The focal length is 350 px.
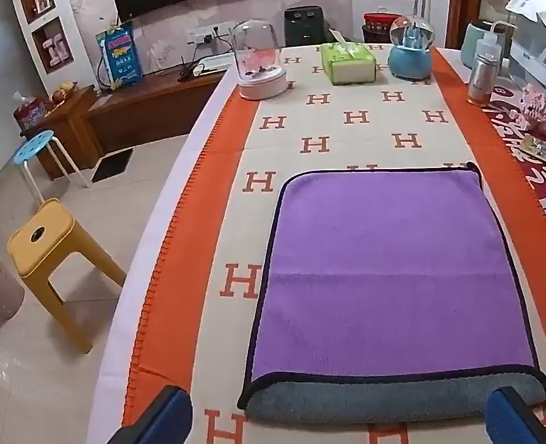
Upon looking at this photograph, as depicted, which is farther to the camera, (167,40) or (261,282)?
(167,40)

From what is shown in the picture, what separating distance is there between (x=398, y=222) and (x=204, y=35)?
85.14 inches

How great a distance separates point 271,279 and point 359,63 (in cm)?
52.8

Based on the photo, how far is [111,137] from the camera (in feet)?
7.297

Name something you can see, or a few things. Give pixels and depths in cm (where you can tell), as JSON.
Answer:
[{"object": "purple towel", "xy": [388, 275], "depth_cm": 36.0}, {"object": "glass dome", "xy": [259, 66]}]

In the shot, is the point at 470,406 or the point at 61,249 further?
the point at 61,249

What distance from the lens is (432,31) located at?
633 mm

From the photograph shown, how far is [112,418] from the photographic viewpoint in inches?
11.92

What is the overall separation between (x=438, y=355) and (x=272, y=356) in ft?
0.527

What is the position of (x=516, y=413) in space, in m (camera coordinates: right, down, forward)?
(0.068, 0.052, 0.070)

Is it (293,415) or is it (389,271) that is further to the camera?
(389,271)

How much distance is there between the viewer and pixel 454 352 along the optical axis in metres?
0.283

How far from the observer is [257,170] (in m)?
0.535

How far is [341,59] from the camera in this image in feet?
2.235

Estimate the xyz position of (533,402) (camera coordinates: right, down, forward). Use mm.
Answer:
(232, 155, 220)

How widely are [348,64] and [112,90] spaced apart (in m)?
2.119

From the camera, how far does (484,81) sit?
57.0 centimetres

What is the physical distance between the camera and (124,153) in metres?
2.233
